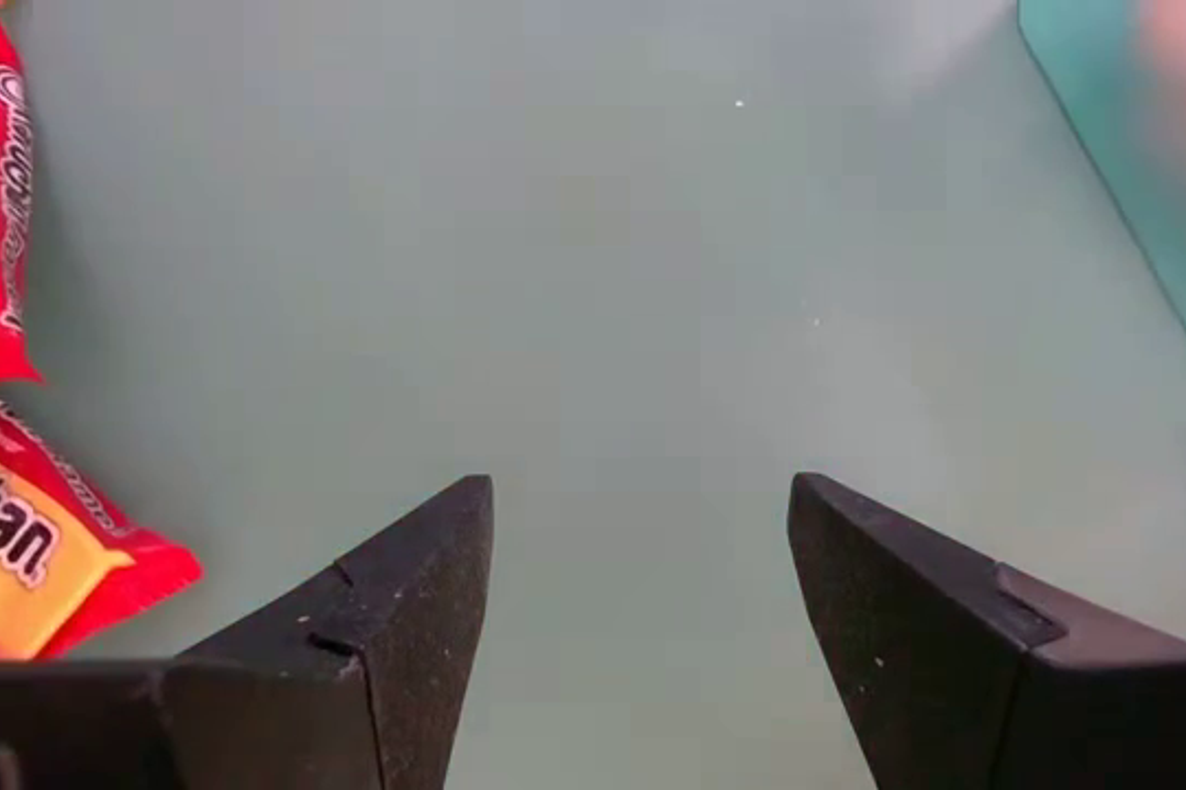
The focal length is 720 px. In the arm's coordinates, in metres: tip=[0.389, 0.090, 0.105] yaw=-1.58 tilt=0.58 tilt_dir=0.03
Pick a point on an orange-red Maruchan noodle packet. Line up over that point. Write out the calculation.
Orange-red Maruchan noodle packet: pixel (27, 567)
Spot straight below the gripper: (635, 534)
Offset right in the picture ≈ -0.145 m
Offset up in the picture ≈ -0.009 m
Picture right, in the arm's axes = (cos(yaw), sin(yaw)) = (cos(-1.58), sin(-1.58)) = (-0.009, -1.000)
Picture up, in the arm's axes = (-sin(yaw), cos(yaw)) = (1.000, -0.009)
Move = offset right * picture right + offset up * picture up = -0.145 * (-0.009, -1.000) + (-0.009) * (1.000, -0.009) = (-0.008, 0.145) m
New position = tip + move = (0.389, 0.090) + (-0.008, 0.145) = (0.381, 0.235) m
Length of the move = sqrt((-0.008)^2 + 0.145^2) = 0.145 m
Lined up before the move (within 0.02 m)? 0.145 >= 0.02, so no
